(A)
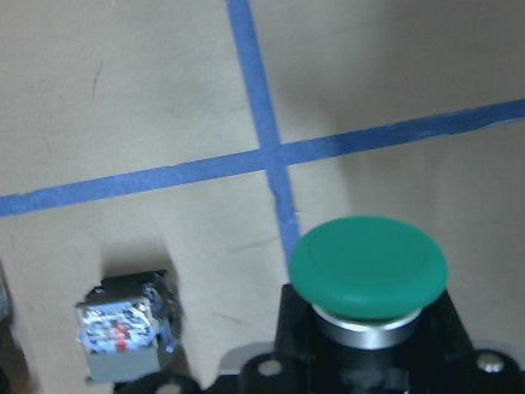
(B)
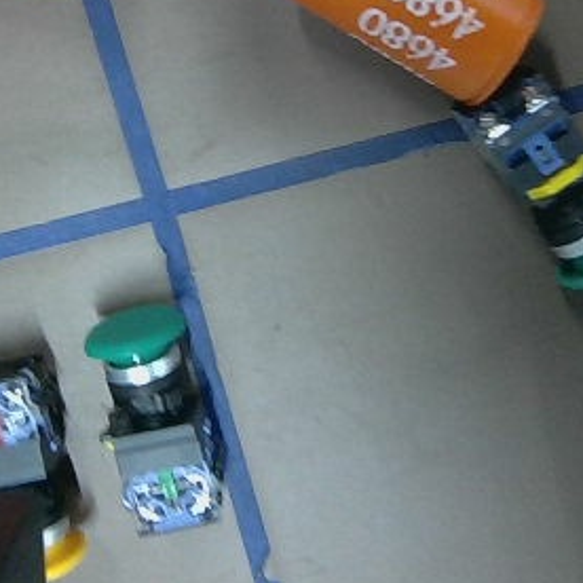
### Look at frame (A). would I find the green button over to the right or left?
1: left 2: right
2

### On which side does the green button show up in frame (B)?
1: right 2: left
2

